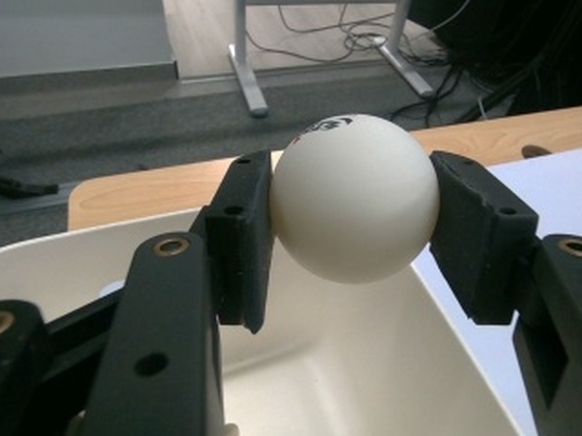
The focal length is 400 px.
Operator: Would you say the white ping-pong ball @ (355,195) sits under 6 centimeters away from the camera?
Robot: Nope
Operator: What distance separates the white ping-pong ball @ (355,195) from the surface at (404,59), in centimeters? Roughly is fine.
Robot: 213 centimeters
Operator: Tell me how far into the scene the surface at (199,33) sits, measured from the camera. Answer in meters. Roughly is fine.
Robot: 2.03 meters
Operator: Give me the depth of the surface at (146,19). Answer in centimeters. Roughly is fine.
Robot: 155 centimeters
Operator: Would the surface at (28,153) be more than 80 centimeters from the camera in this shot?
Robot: Yep
